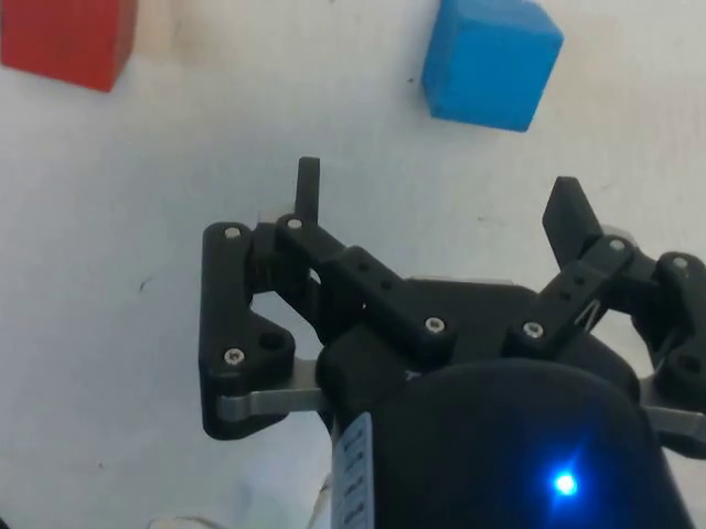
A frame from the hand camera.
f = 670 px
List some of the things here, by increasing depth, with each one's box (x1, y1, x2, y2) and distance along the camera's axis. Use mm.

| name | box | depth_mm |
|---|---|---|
| red cube | [1, 0, 138, 91] | 298 |
| blue cube | [422, 0, 564, 131] | 310 |

